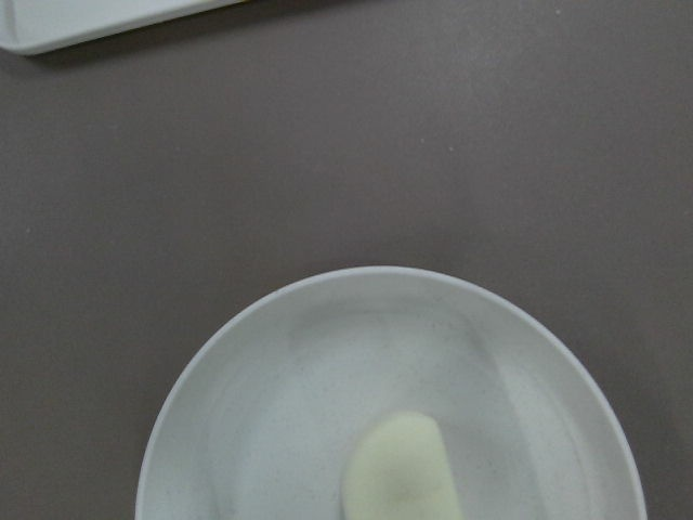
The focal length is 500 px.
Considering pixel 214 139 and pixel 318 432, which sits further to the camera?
pixel 214 139

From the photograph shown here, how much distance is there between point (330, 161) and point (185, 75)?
95mm

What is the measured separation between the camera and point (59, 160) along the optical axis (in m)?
0.27

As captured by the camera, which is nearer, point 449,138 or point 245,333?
point 245,333

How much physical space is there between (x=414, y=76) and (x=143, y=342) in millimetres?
190

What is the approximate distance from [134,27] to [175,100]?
0.05 metres

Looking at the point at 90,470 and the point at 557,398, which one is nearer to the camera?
the point at 557,398

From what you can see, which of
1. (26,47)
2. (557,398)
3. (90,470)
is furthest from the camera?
(26,47)

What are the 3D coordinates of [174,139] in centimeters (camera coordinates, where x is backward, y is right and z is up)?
(-26.3, -9.1, 6.3)

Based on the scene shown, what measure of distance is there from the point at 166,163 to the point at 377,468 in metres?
0.18

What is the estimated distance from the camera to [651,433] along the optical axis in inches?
8.34

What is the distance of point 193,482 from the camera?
0.22 m

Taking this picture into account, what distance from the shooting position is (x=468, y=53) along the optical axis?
25.3cm

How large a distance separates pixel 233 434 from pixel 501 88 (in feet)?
0.69

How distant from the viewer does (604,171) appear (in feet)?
0.77

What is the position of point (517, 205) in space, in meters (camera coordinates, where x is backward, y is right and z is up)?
(-0.236, 0.080, 0.025)

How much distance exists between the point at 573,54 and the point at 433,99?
71mm

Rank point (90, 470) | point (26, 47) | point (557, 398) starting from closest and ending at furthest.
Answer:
point (557, 398)
point (90, 470)
point (26, 47)

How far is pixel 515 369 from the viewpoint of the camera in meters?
0.21

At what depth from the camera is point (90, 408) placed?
24.4cm

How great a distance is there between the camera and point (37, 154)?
0.27m

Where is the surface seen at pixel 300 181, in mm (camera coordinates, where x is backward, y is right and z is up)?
(-251, -24, 39)

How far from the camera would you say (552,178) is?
0.776 ft
